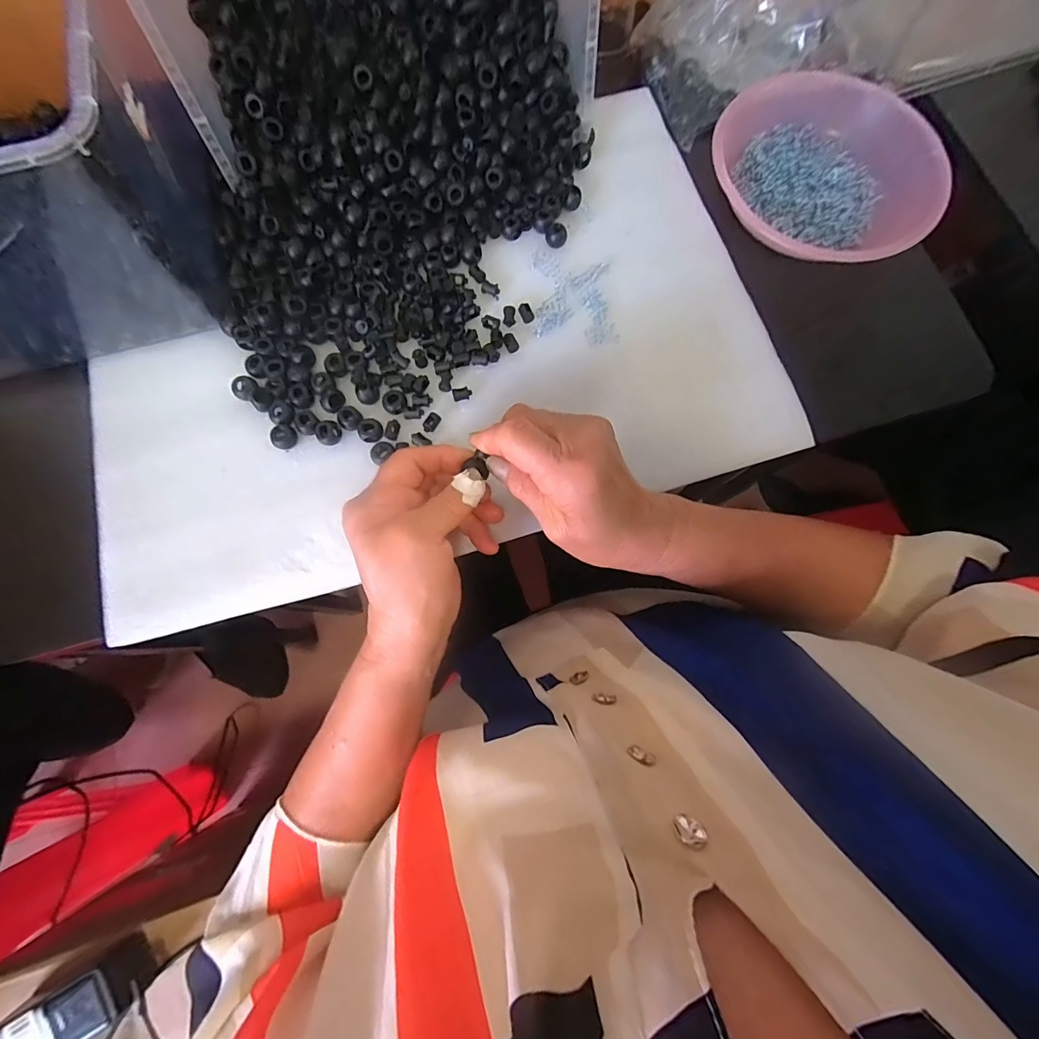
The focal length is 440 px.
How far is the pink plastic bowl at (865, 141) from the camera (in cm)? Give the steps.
Opposite edges: (712, 166), (950, 166)
True size: about 20.3 cm
Apparent size = 950 - 712 = 238 px
Distance = focal length * true size / apparent size = 440 * 20.3 / 238 = 37.5 cm
